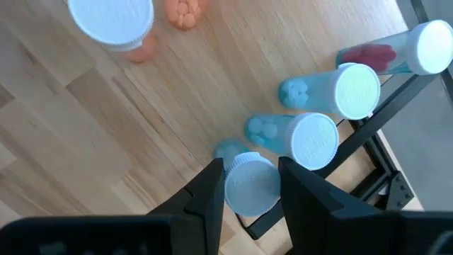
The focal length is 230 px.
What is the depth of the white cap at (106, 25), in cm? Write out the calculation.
Physical size ≈ 2.3 cm
Edges: (78, 25), (151, 25)
Size in the image = 151 - 78 = 73 px
Depth = focal length · physical size / size in the image = 230 · 2.3 / 73 = 7.2 cm
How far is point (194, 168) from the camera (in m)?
0.306
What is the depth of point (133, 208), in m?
0.291
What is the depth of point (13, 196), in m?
0.254
